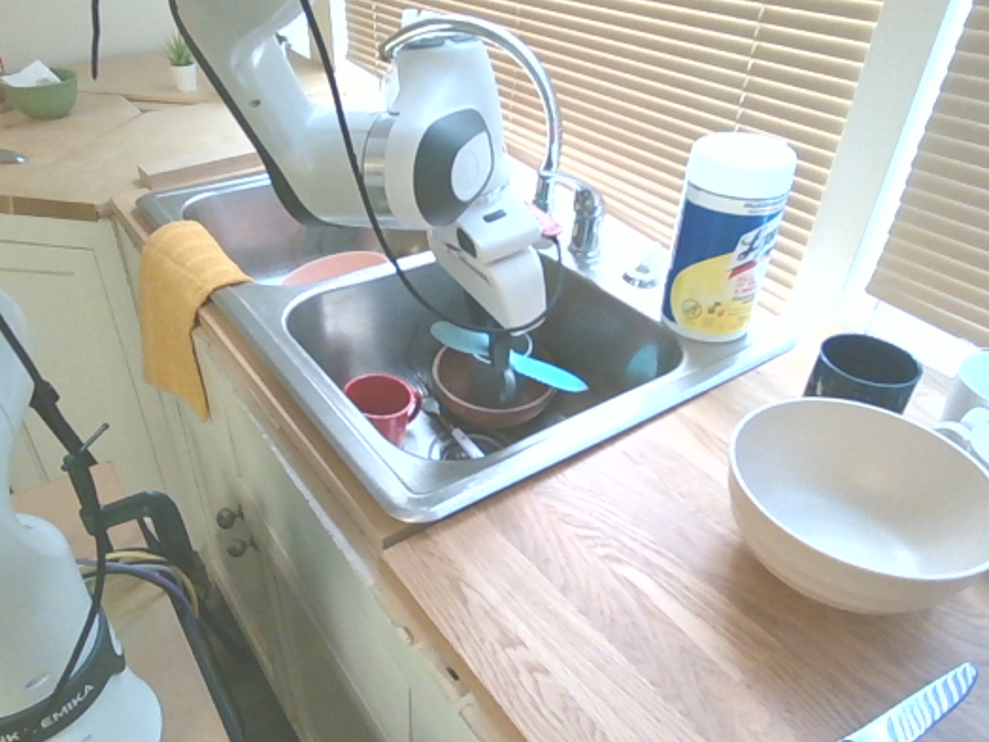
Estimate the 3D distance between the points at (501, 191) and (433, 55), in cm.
13.5
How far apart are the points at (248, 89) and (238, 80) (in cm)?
1.2
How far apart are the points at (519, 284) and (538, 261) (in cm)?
2.7
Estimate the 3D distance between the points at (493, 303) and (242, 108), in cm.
28.5
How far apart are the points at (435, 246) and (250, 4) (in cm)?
41.6
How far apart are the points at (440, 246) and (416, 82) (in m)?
0.23
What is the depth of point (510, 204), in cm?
68.4
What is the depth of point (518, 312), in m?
0.69
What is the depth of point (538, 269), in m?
0.68
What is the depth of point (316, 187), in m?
0.62
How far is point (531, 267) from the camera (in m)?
0.68
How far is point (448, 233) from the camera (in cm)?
69.4
